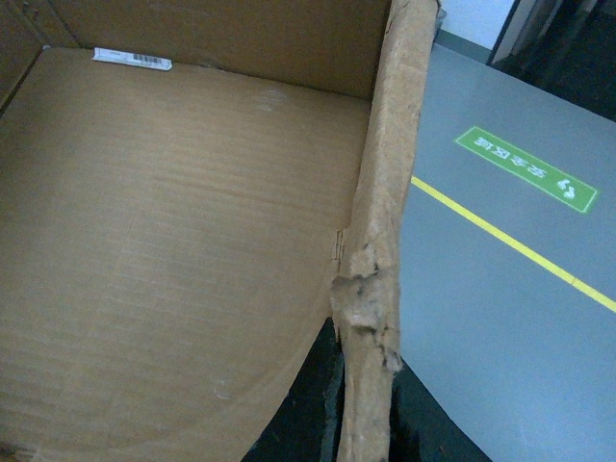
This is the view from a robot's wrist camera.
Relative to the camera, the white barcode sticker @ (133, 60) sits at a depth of 311 mm.
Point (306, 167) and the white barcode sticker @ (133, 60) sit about 171 mm from each other.
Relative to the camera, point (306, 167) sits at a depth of 281 mm.
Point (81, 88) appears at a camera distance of 304 mm.
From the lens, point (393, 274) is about 73 mm away.
